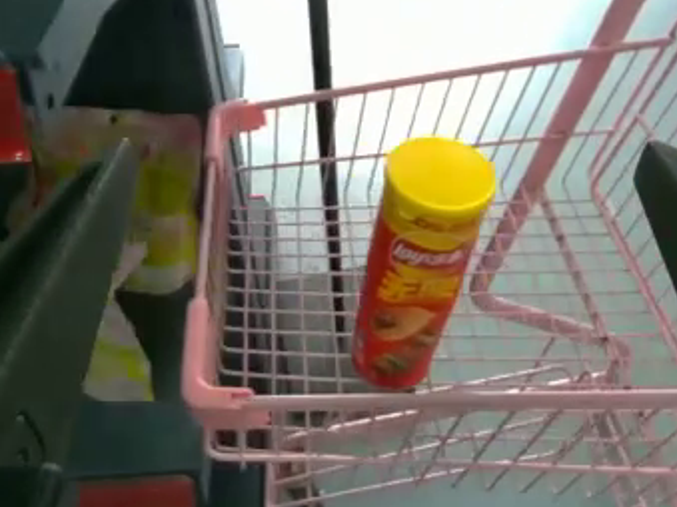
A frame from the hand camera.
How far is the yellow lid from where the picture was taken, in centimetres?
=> From the viewpoint of this photo, the yellow lid is 41.0 centimeters away.
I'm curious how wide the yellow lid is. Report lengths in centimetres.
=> Edge to edge, the yellow lid spans 6.7 centimeters.
